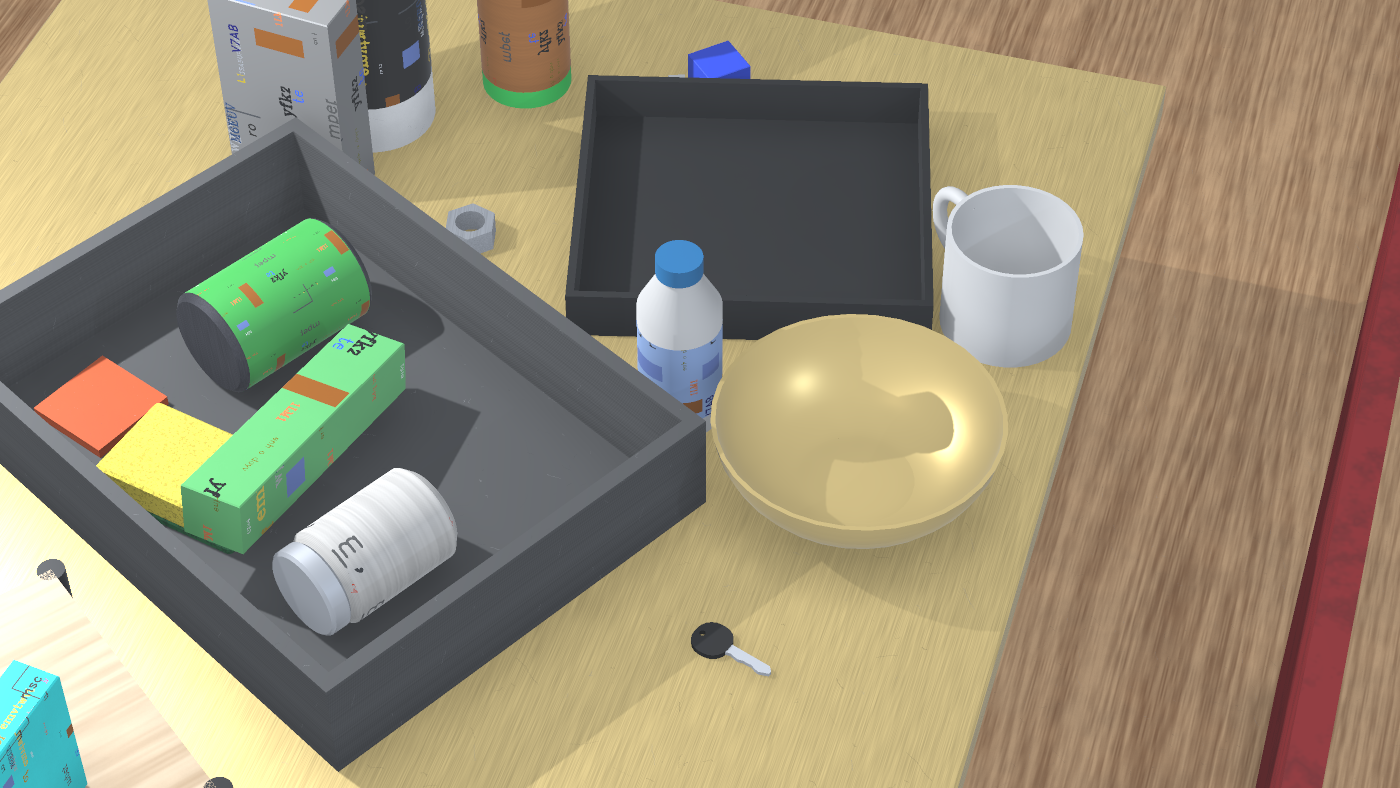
**From where this photo was taken, how far away is the nut?
A) 1.0 meters B) 2.0 meters**
B

**width of the bowl?
A) 0.1 meters B) 0.2 meters**
B

**Determine whether the mug is narrower than 0.046 meters.
A) Yes B) No**
B

**how far is it the nut at [473, 221] to the bowl at [858, 429]
A) 0.2 meters B) 0.3 meters**
B

**What's the length of the vector from the tile at [99, 405] to the mug at [1008, 244]?
A) 5.9 meters B) 2.8 meters C) 1.3 meters D) 0.6 meters**
D

**Depth to the mug, please.
A) 1.9 meters B) 0.9 meters C) 4.1 meters D) 0.4 meters**
A

